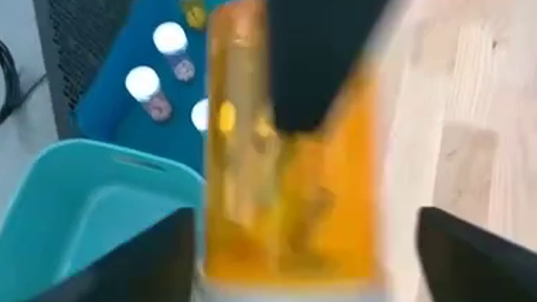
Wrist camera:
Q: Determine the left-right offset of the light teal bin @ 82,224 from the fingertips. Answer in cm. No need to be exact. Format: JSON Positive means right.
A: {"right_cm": -17}
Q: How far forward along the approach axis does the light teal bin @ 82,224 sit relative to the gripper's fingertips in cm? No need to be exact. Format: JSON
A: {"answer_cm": 25}
